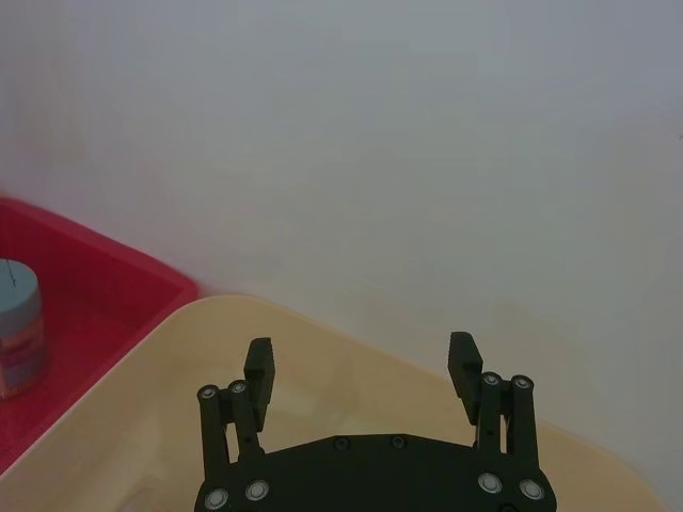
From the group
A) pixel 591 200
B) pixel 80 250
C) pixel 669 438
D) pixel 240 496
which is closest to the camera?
pixel 240 496

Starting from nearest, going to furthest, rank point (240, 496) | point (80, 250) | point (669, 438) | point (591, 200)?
point (240, 496) → point (591, 200) → point (669, 438) → point (80, 250)

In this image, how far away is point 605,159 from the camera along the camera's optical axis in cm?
17.0

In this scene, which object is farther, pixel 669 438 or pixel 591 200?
pixel 669 438

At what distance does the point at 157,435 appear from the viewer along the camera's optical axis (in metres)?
0.263

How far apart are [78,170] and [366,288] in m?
0.223

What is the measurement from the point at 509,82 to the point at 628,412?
0.623 feet

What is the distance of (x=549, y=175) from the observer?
183 mm

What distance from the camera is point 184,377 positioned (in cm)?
29.2

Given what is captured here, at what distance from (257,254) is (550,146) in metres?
0.182

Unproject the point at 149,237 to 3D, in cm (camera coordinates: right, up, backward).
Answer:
(-13.9, 1.4, -31.0)

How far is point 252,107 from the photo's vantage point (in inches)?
8.80

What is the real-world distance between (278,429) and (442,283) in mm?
160

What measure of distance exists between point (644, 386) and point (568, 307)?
0.198 feet

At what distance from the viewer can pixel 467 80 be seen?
0.578 ft

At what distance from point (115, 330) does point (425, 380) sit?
232 mm

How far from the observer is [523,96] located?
0.171m

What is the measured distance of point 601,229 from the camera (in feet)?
0.608

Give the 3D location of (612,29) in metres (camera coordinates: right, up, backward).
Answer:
(0.098, 0.082, -0.150)

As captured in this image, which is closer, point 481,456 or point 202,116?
point 481,456

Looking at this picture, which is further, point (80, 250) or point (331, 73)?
point (80, 250)

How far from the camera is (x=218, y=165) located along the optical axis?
0.253 meters

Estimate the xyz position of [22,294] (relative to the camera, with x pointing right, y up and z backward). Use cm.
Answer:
(-17.9, -2.2, -23.6)
